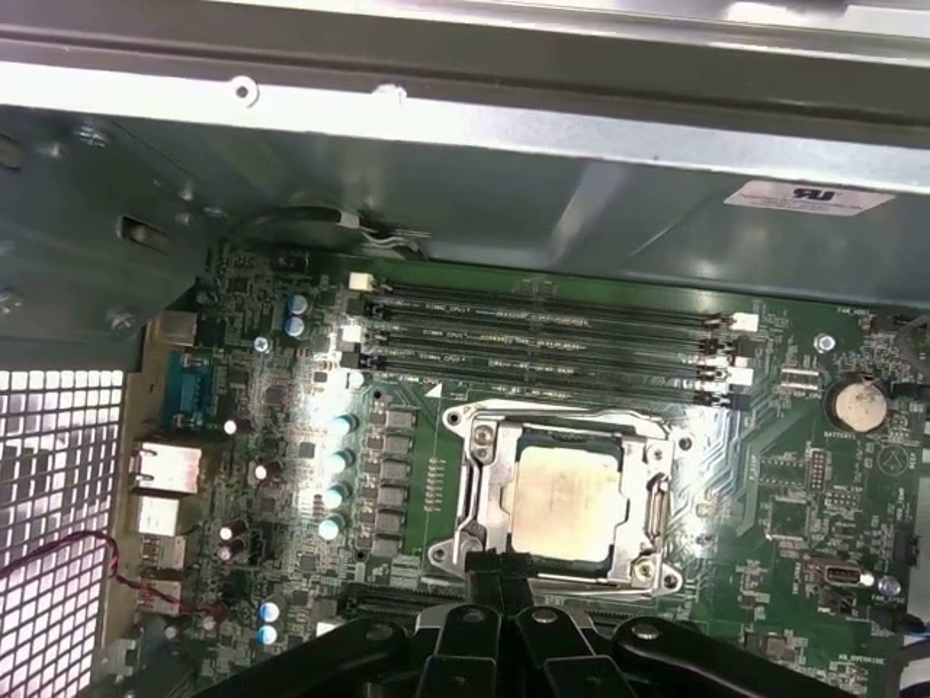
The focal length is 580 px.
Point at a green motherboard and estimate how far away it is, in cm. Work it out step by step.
Position in the image: (330, 370)
Edges: (202, 465), (918, 476)
Size in the image = √((918 − 202)² + (476 − 465)²) = 716 px
Real size ≈ 29.0 cm
Distance = focal length × real size / size in the image = 580 × 29.0 / 716 = 23.5 cm
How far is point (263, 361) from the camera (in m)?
0.243
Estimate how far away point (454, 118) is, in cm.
9.0
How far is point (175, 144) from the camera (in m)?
0.140
